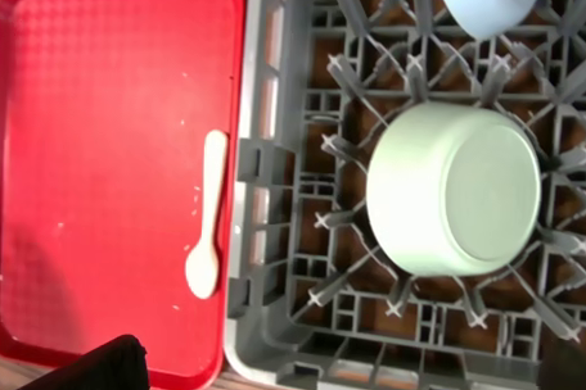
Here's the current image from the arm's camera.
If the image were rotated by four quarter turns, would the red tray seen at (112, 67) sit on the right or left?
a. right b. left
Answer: b. left
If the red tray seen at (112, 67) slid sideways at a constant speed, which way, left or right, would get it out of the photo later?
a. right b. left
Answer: a. right
